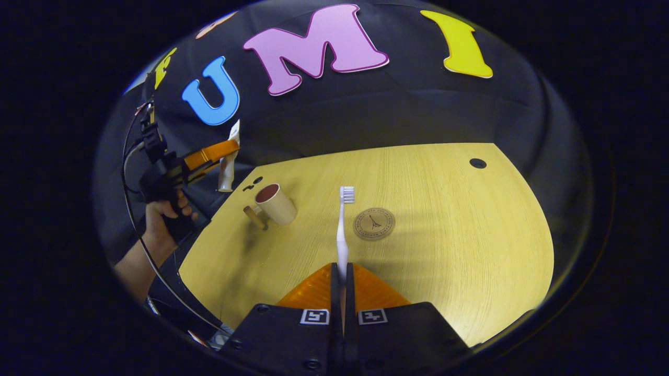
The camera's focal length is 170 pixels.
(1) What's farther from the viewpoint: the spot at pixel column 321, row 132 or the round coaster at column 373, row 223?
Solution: the spot at pixel column 321, row 132
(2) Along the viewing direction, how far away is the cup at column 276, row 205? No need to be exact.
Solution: 38cm
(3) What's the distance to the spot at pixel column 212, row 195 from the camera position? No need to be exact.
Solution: 85cm
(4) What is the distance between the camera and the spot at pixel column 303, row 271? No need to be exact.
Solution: 30cm
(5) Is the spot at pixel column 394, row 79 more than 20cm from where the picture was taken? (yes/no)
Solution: yes
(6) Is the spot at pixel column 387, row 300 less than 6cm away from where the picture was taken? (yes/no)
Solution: no
